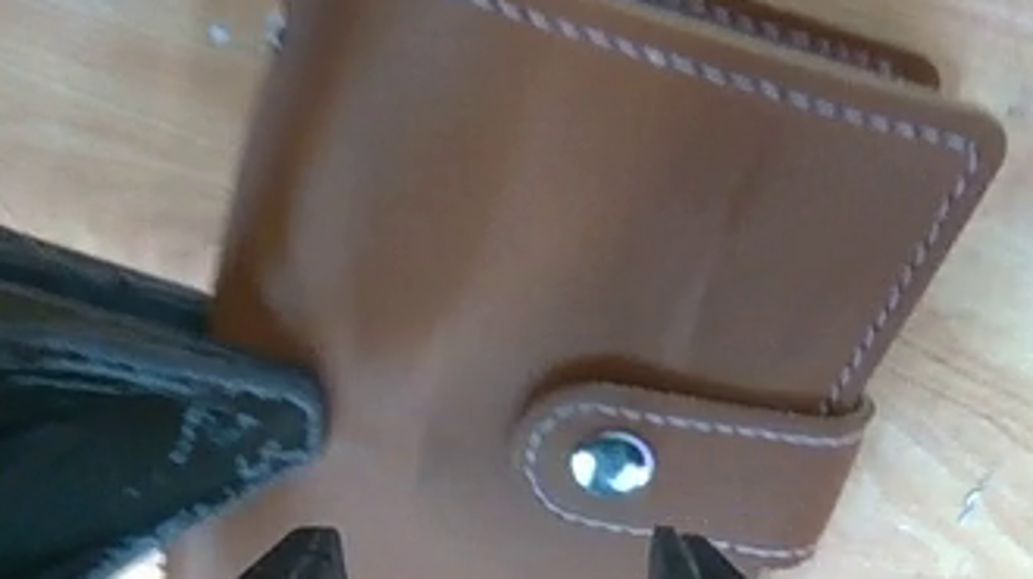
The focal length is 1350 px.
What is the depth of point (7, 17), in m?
0.183
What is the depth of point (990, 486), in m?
0.174
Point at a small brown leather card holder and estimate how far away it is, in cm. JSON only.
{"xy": [602, 204], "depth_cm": 14.3}
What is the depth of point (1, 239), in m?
0.134
